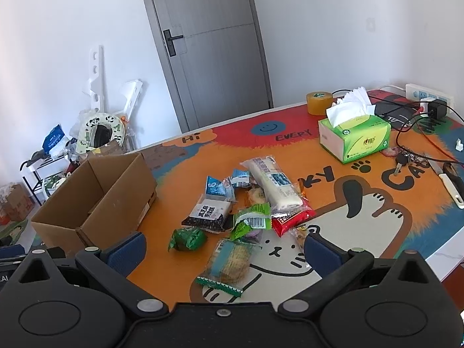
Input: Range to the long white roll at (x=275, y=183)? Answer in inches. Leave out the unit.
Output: 14.0
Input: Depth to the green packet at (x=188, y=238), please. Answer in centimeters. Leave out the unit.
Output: 33.3
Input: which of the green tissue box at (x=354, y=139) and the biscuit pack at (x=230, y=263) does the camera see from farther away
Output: green tissue box
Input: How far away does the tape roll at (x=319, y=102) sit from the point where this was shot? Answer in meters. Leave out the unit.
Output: 0.633
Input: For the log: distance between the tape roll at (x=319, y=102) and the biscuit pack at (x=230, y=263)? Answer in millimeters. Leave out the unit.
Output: 527
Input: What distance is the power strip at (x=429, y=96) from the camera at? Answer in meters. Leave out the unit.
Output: 0.523
